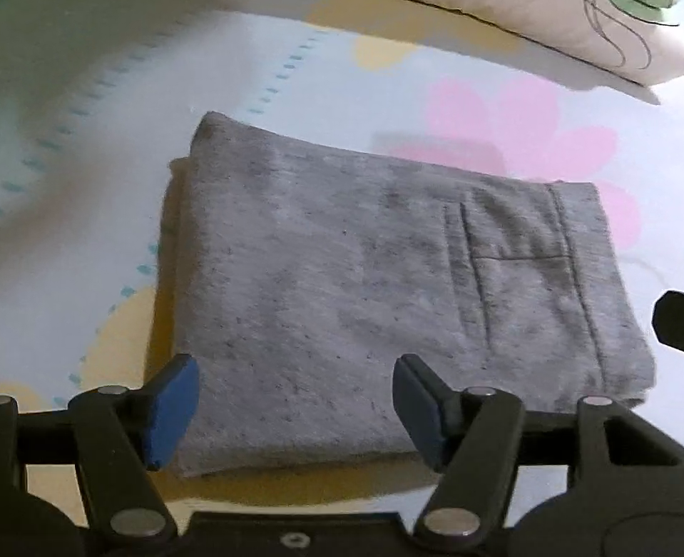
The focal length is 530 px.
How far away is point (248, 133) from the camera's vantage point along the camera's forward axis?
38.7 cm

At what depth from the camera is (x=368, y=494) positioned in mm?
271

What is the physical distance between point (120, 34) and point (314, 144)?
305 mm

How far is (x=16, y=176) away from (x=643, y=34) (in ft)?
2.127

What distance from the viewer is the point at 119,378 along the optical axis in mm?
300

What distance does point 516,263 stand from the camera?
1.118 feet

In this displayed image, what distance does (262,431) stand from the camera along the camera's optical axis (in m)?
0.269

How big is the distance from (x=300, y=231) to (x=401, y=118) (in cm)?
17.5

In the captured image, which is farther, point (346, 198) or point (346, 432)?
point (346, 198)

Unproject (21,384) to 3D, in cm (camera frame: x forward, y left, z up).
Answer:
(28.8, 20.2, -7.0)

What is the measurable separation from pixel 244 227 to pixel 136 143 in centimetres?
15.4

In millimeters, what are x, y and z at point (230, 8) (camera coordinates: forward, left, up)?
(549, 127, 312)

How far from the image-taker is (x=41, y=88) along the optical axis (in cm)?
45.0

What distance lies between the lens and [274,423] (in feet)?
0.900

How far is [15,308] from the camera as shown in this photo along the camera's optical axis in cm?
31.7

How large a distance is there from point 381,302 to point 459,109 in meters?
0.240

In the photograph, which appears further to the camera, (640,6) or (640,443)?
(640,6)

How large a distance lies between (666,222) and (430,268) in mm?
252

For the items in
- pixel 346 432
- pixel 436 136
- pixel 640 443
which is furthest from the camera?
pixel 436 136

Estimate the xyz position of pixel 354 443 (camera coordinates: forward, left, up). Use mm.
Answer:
(269, -7, -86)

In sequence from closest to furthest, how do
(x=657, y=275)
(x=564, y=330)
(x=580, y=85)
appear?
(x=564, y=330), (x=657, y=275), (x=580, y=85)

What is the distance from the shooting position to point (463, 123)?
457 mm

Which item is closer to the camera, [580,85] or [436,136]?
[436,136]
